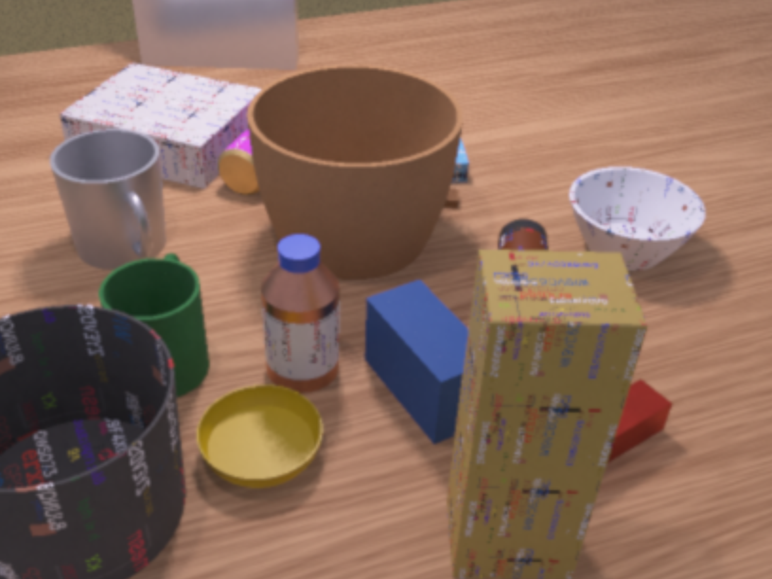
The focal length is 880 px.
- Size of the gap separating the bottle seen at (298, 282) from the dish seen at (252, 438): 0.016 metres
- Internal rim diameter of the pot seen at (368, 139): 0.179 metres
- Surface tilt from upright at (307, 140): 10°
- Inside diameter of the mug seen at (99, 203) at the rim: 0.087 metres
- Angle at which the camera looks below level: 39°
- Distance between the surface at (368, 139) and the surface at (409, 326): 0.291 metres
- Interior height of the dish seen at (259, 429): 0.016 metres
